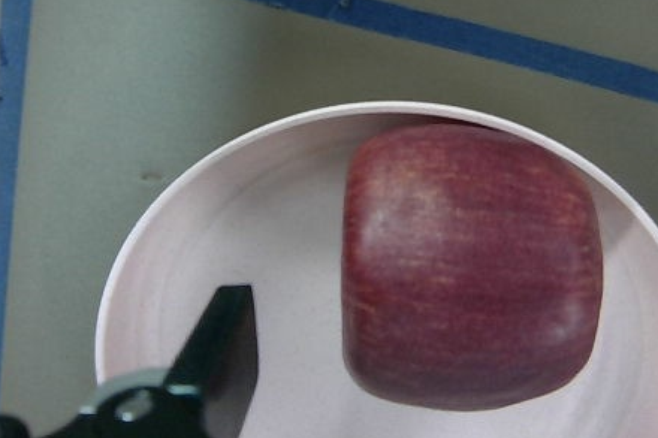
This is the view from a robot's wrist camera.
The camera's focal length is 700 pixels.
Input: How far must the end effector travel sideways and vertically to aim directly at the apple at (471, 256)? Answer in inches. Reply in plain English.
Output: The in-plane displacement between the gripper axis and the apple at (471, 256) amounts to 0.1 in right and 0.4 in up.
